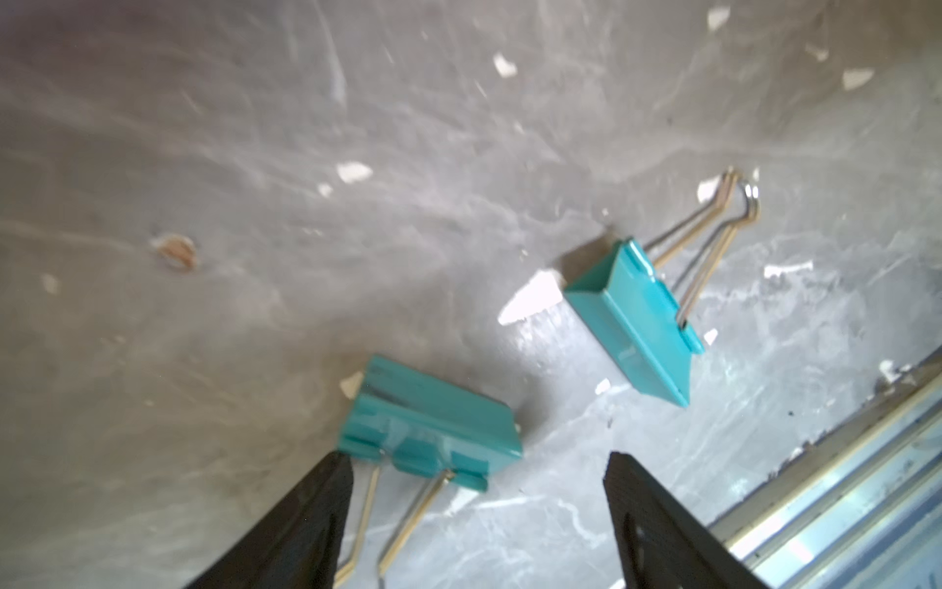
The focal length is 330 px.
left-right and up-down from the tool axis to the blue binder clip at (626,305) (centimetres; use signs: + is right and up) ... [4.7, 3.7]
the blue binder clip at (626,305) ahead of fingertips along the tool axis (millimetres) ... 25
